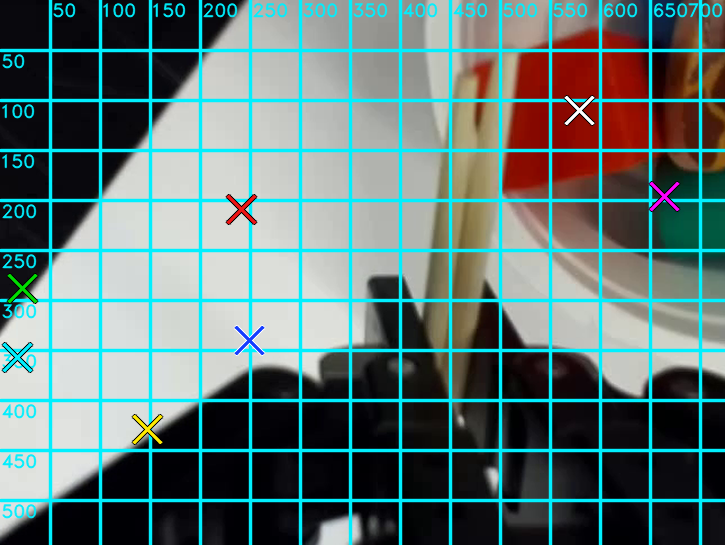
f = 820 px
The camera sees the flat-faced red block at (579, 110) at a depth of 18.3 centimeters.
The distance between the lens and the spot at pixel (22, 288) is 100.8 centimeters.
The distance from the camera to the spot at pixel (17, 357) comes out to 25.7 centimeters.
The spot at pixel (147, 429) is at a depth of 26.4 centimeters.
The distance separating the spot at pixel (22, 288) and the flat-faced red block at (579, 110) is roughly 95.5 centimeters.
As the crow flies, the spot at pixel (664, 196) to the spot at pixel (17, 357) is 19.8 centimeters.
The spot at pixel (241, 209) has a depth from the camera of 25.3 centimeters.
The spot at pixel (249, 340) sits 26.0 centimeters from the camera.
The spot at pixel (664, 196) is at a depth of 22.4 centimeters.
